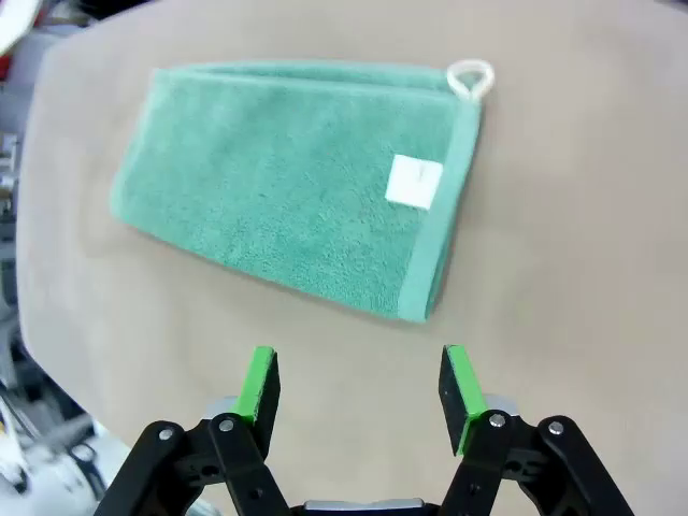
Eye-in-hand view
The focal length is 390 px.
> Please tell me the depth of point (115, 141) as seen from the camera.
Around 39.5 centimeters
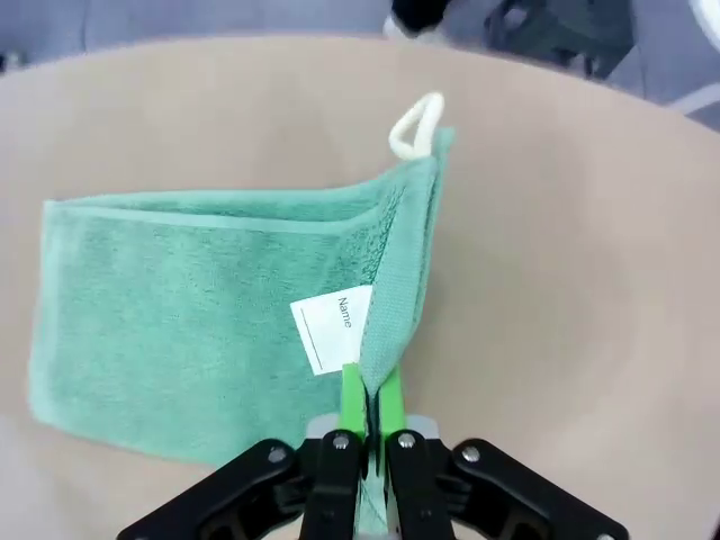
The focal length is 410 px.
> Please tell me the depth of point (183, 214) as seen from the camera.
Around 24.3 centimeters
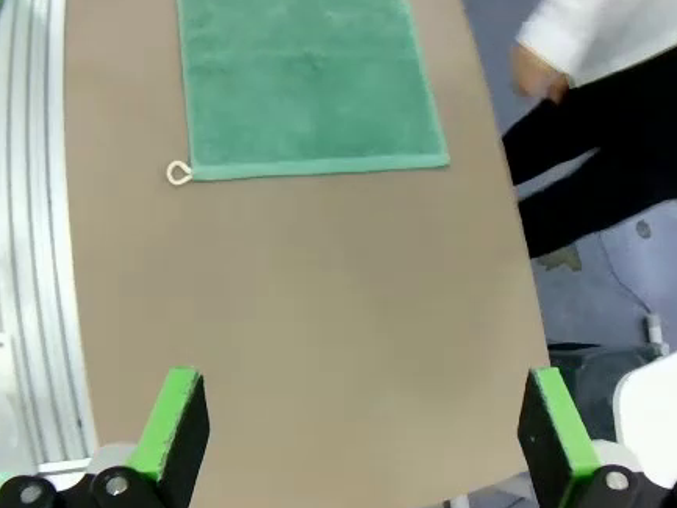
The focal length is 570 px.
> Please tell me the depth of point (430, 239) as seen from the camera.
Around 73.8 centimeters
